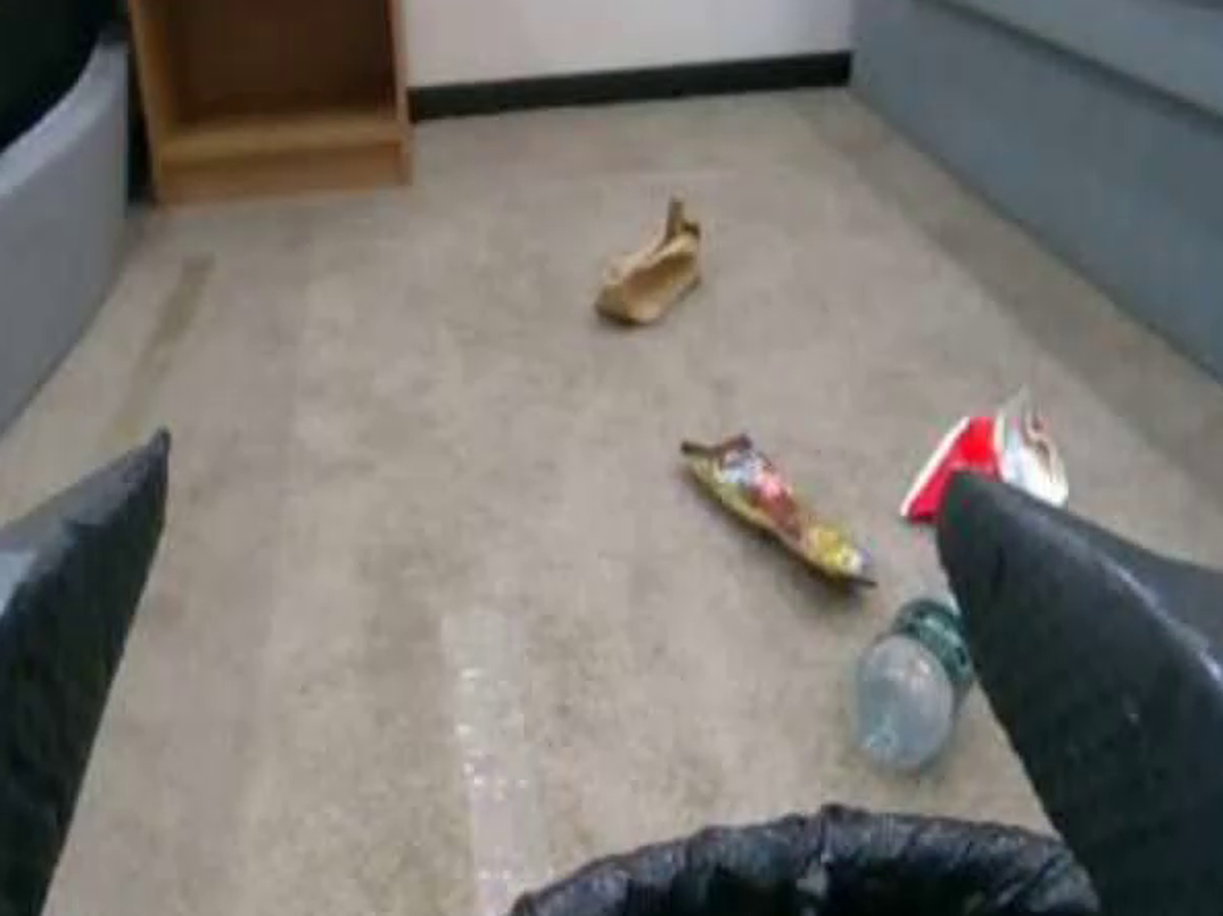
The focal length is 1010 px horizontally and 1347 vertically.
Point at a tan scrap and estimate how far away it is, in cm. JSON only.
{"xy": [652, 271], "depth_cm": 117.0}
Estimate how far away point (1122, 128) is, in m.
1.070
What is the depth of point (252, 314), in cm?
123.7
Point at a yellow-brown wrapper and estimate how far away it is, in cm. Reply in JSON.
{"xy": [776, 510], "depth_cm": 85.0}
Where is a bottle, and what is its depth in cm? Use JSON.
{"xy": [912, 690], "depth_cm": 60.6}
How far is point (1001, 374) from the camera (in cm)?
102.0
